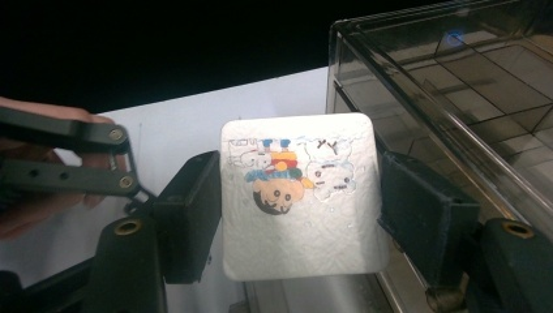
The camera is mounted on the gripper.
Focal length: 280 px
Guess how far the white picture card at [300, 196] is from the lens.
0.087 m.
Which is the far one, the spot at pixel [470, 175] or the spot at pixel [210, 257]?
The spot at pixel [210, 257].
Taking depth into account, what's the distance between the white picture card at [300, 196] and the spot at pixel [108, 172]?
0.084 m.
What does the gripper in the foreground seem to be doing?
Holding up a white square item
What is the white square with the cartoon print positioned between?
The gripper's two black jaws
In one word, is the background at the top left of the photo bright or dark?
Dark
